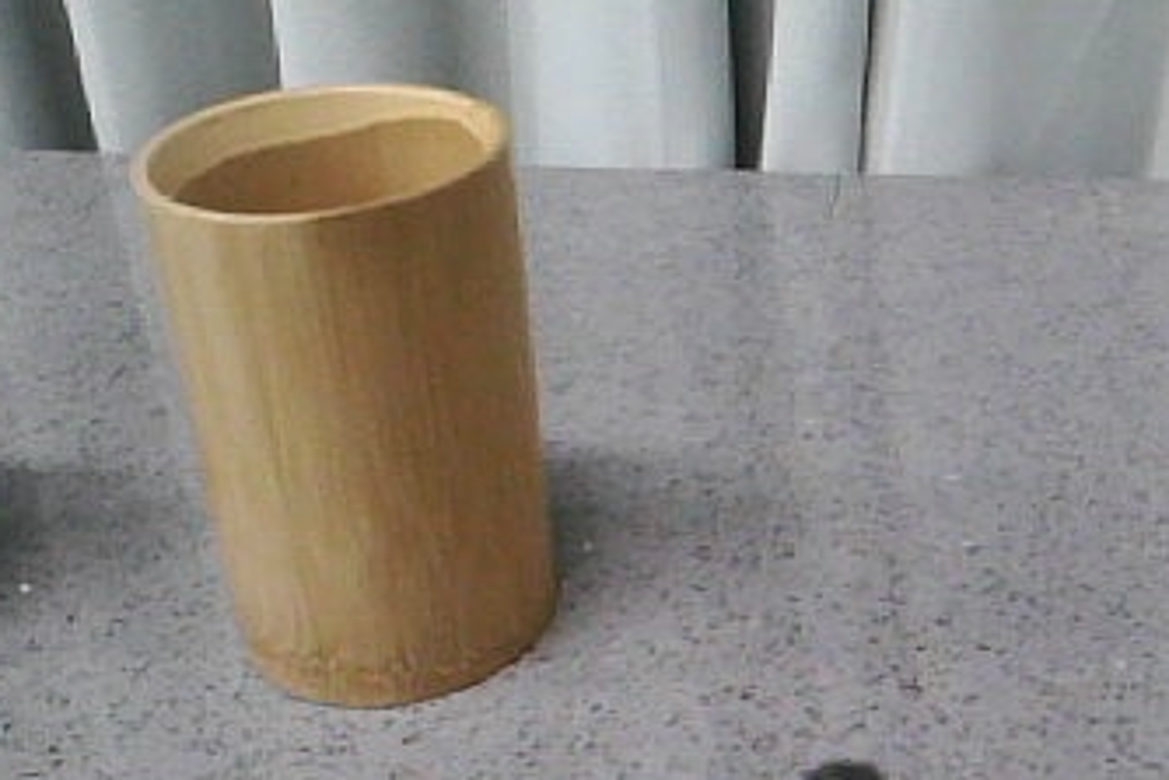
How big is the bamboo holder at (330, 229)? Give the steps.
Real size: about 14.7 cm
Edge pixels: (311, 91), (395, 701)
Size in pixels = sqrt((395 - 311)^2 + (701 - 91)^2) = 616 px
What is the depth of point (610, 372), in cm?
55.9
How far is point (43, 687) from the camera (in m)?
0.424
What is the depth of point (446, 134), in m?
0.410
